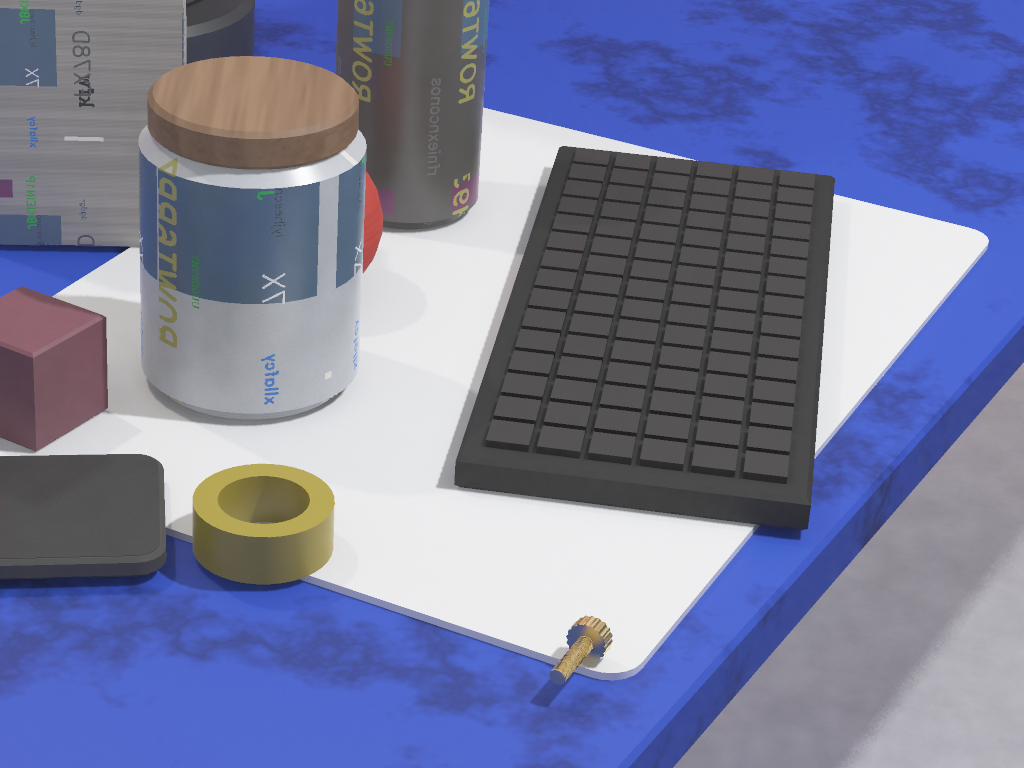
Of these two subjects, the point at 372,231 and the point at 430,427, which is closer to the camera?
the point at 430,427

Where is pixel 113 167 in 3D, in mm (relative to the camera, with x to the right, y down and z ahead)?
(-170, -92, 1059)

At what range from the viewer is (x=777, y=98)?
4.218ft

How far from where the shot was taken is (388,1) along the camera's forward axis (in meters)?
1.056

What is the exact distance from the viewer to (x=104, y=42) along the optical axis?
1.032 meters

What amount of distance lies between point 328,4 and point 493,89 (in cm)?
14.5

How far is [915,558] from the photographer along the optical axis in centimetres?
237.6

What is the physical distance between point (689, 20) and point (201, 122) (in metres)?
0.536

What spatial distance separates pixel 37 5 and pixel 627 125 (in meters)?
0.335

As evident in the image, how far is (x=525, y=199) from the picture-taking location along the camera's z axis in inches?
45.19

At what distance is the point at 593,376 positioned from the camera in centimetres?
96.3

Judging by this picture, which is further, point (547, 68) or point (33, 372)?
point (547, 68)

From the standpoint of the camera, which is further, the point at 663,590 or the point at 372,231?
the point at 372,231

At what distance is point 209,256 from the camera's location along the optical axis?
914 mm

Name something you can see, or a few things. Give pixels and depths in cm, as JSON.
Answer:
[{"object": "bolt", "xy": [582, 647], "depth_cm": 81.4}]

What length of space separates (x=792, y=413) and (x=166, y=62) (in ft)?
0.998

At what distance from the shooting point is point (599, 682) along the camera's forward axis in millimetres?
818

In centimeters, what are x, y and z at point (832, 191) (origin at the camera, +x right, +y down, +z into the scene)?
(14.7, -8.9, 114.5)
